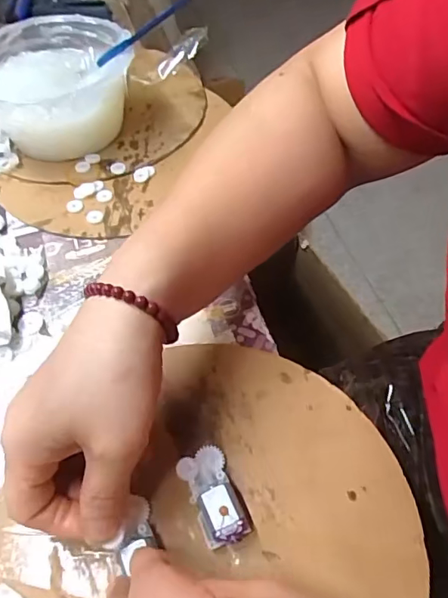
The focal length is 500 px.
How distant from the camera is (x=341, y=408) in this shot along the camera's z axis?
309 mm

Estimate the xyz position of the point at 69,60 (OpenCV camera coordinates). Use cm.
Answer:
(-14.8, -22.8, 48.0)

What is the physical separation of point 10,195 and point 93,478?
0.293 meters

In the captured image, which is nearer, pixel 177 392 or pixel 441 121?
pixel 441 121

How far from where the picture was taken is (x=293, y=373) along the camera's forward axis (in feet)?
1.062

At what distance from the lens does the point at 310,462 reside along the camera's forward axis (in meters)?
0.290

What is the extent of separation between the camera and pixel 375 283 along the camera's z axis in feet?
4.281

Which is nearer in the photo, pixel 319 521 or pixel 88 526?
pixel 88 526

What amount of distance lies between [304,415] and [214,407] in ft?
0.179

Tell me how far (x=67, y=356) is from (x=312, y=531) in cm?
15.6

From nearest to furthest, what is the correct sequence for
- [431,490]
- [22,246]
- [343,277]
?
[431,490], [22,246], [343,277]

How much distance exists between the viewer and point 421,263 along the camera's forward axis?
129.2 cm

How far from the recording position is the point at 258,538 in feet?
0.879

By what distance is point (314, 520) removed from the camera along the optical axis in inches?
10.56

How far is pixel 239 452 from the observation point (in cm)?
29.4

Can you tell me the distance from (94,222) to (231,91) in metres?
1.033

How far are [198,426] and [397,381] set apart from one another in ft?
0.621

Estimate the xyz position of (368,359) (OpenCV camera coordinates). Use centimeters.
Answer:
(12.5, 5.3, 43.8)

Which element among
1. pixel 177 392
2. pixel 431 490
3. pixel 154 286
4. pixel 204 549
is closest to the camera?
pixel 154 286

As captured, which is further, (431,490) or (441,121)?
(431,490)

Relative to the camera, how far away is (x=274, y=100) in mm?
287

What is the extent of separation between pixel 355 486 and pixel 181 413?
108 mm

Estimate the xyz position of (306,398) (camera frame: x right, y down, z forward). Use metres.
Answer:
(0.051, 0.062, 0.314)
